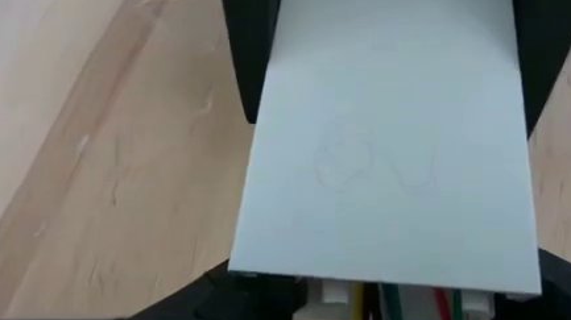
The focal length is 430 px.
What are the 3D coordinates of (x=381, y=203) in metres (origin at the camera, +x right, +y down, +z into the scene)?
(0.018, 0.008, 0.076)

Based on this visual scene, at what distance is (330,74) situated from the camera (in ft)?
0.289

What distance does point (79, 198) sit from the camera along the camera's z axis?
6.17 inches

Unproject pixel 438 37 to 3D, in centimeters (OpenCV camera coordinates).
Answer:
(3.3, -2.6, 8.9)

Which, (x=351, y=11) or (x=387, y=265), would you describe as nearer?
(x=387, y=265)

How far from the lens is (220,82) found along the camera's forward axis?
17.7 centimetres

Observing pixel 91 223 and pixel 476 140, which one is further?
pixel 91 223

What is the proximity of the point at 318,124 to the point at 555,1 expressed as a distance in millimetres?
57

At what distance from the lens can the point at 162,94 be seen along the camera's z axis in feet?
0.573

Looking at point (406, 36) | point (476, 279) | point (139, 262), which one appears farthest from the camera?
point (139, 262)

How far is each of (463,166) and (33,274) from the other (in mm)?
138

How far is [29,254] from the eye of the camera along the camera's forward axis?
0.490 feet

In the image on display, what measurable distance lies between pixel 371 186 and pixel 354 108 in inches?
0.64

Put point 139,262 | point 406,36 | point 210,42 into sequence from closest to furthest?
point 406,36, point 139,262, point 210,42

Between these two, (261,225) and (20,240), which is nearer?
(261,225)

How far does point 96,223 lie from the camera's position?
15.3 cm

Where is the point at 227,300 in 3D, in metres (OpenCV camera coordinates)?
(-0.009, 0.022, 0.067)

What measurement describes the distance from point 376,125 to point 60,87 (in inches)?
5.61

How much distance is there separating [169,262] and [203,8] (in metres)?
0.112

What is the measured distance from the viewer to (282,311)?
8.7cm

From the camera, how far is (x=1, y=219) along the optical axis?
15.5 centimetres

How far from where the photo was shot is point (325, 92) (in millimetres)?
86

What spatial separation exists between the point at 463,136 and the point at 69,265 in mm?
130
